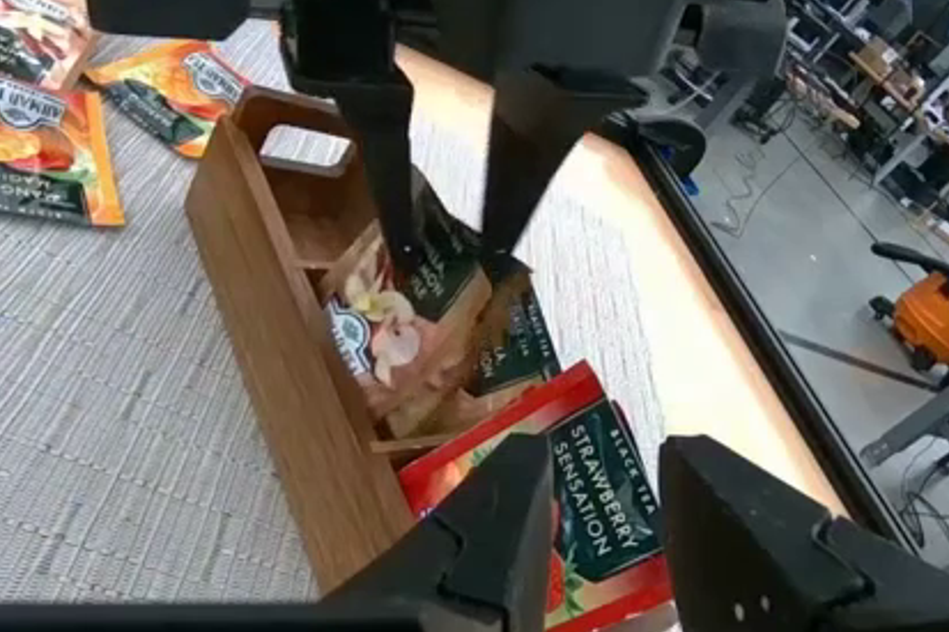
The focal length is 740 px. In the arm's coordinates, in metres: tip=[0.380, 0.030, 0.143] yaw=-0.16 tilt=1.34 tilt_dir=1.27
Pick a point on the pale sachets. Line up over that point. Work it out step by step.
Pale sachets: at (405, 320)
Where the gripper would land: below the image
Gap right in the image ≈ -0.012 m
Gap up in the image ≈ 0.122 m
Image right, in the arm's axes = (cos(yaw), sin(yaw)) = (cos(-0.16), sin(-0.16)) = (0.987, -0.159)
Image up, in the arm's axes = (-sin(yaw), cos(yaw)) = (0.159, 0.987)
Move = gap right × image right + gap up × image up = -0.012 × (0.987, -0.159) + 0.122 × (0.159, 0.987) = (0.008, 0.122) m
Goal = tip + move = (0.380, 0.030) + (0.008, 0.122) = (0.388, 0.152) m
Length of the move = √(0.008² + 0.122²) = 0.122 m
Lined up before the move (within 0.02 m)? 0.122 ≥ 0.02, so no
